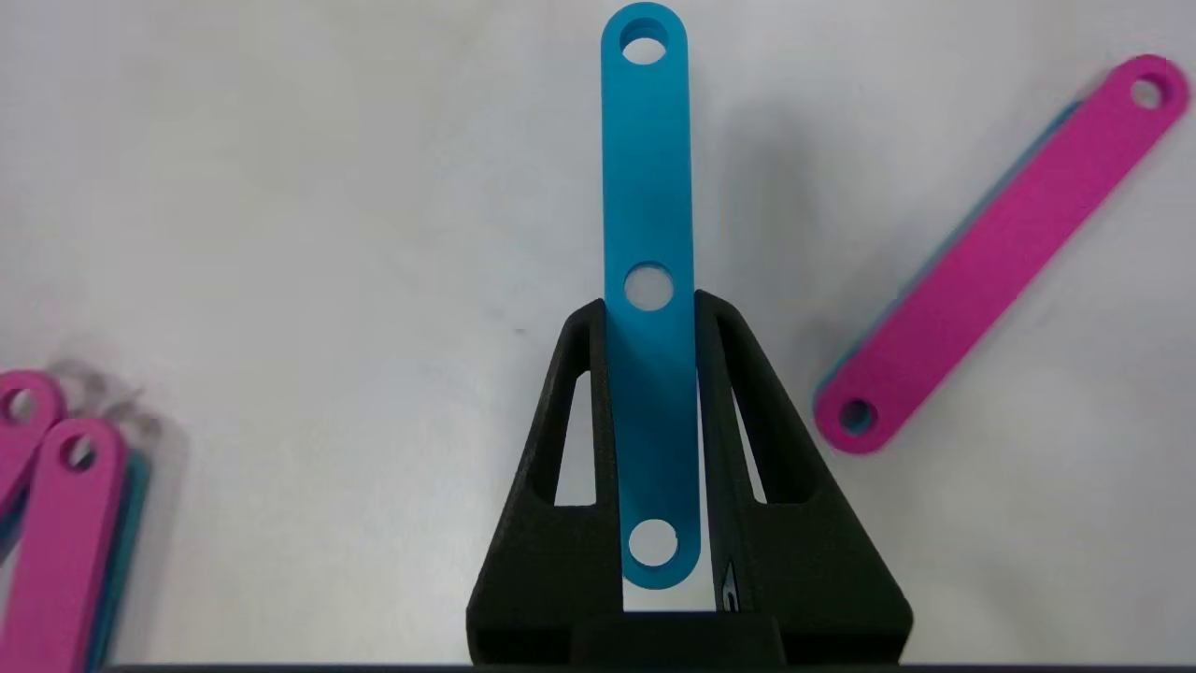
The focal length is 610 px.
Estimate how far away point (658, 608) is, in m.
0.161
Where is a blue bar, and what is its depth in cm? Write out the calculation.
Location: (647, 186)
Endpoints: (604, 297), (692, 295)
Span in the image = sqrt((692 - 604)^2 + (297 - 295)^2) = 88 px
True span ≈ 1.9 cm
Distance from the camera = focal length * true span / span in the image = 610 * 1.9 / 88 = 13.2 cm
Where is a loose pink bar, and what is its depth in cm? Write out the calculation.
Location: (1000, 252)
Endpoints: (966, 221), (1032, 280)
Span in the image = sqrt((1032 - 966)^2 + (280 - 221)^2) = 89 px
True span ≈ 2.2 cm
Distance from the camera = focal length * true span / span in the image = 610 * 2.2 / 89 = 15.1 cm
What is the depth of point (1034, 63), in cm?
16.8
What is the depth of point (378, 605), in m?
0.158
